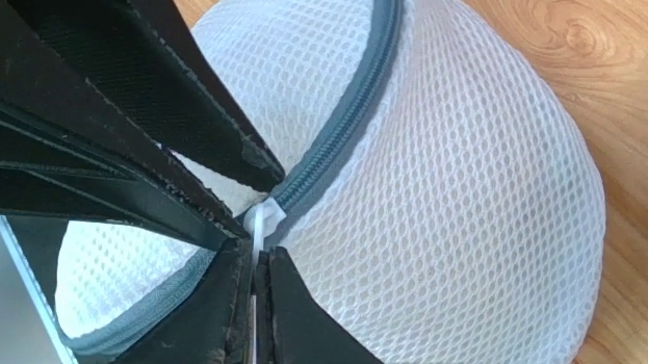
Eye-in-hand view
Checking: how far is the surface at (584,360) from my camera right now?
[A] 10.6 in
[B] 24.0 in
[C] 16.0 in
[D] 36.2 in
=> [A]
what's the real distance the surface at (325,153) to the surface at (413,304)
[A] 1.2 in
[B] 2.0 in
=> [B]
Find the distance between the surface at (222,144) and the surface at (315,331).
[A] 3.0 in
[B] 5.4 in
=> [A]
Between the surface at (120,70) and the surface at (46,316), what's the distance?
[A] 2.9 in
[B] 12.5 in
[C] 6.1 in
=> [B]
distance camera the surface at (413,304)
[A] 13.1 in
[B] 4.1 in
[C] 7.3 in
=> [C]
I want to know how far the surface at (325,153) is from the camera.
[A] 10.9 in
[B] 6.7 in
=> [B]
